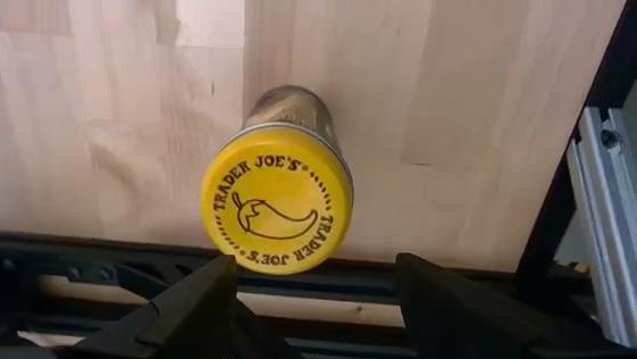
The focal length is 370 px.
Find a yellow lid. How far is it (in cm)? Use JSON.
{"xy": [276, 213], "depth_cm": 11.5}
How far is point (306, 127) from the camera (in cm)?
11.8
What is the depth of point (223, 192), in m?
0.115
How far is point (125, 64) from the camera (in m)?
0.202
